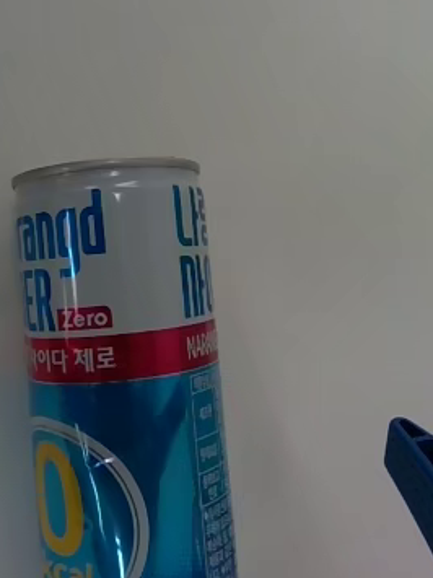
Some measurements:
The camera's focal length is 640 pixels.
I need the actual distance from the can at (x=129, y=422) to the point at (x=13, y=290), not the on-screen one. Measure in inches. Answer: 2.4
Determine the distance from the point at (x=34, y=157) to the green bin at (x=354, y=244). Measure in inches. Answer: no green bin in this image
